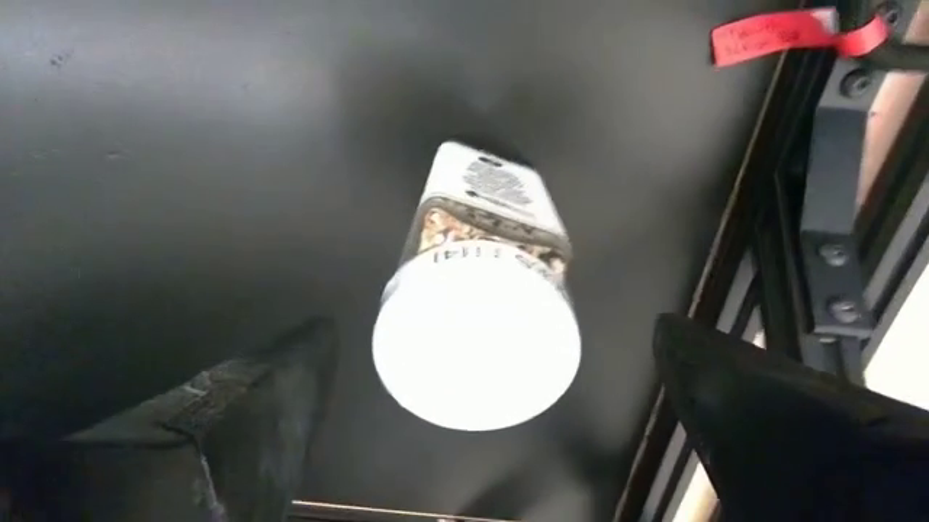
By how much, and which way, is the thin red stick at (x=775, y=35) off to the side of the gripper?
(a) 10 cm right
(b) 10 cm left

(a) 10 cm right

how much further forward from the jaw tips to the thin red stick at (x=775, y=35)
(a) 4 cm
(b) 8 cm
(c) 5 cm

(b) 8 cm

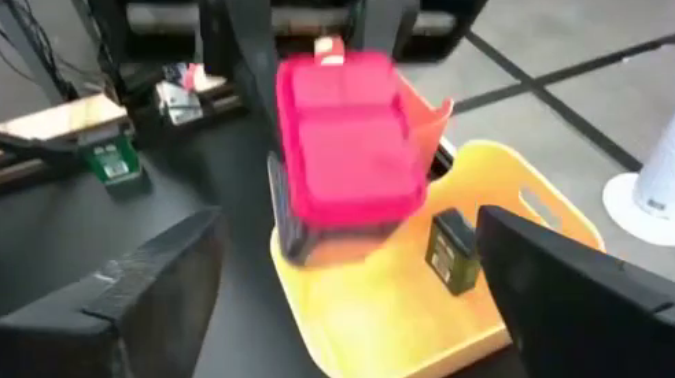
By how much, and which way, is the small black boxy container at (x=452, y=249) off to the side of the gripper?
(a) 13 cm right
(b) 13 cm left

(a) 13 cm right

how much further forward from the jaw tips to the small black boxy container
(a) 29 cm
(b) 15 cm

(a) 29 cm

